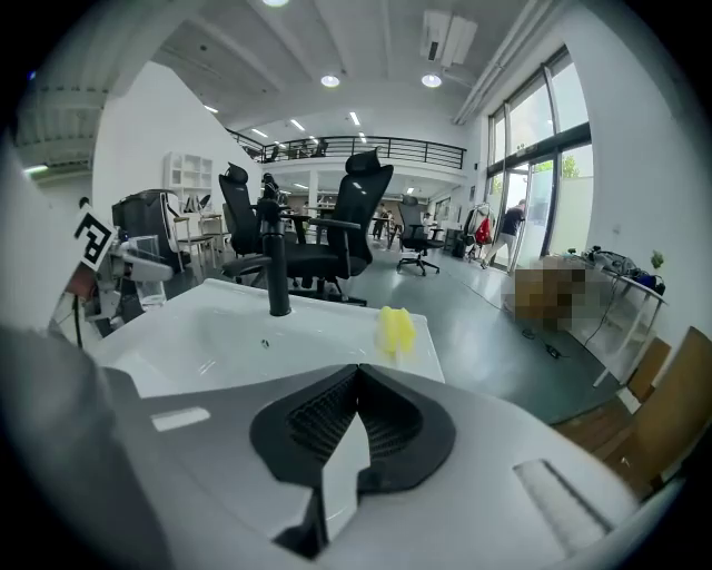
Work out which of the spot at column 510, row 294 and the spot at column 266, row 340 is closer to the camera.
the spot at column 266, row 340
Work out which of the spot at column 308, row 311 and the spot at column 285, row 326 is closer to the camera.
the spot at column 285, row 326
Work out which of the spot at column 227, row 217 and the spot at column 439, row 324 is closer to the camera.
the spot at column 439, row 324
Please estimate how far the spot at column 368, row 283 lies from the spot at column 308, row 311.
about 4.9 feet
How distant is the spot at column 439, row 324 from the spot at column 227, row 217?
about 8.5 feet
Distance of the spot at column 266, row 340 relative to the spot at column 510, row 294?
about 8.0 feet
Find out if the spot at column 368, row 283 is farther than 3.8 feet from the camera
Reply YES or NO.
YES
